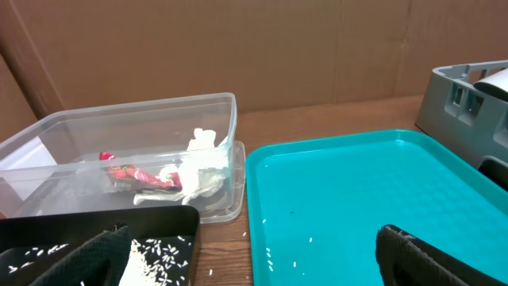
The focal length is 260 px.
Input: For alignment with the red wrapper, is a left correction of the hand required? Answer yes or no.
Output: Yes.
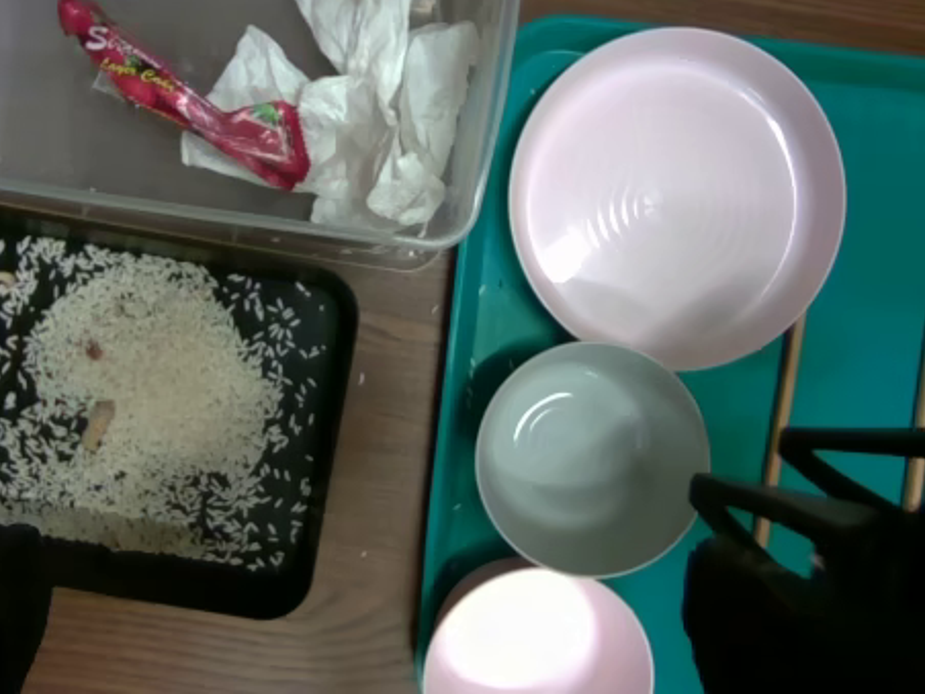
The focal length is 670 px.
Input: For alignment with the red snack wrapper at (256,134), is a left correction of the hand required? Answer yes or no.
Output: Yes.
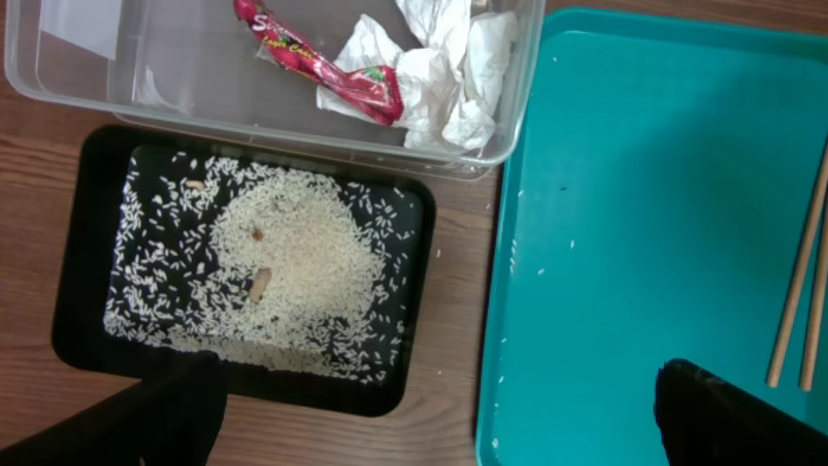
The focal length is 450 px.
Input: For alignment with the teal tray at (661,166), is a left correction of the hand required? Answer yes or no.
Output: No.
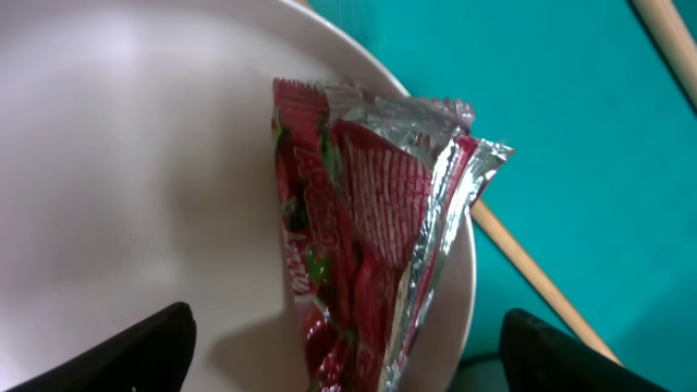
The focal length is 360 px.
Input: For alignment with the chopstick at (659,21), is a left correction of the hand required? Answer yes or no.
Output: No.
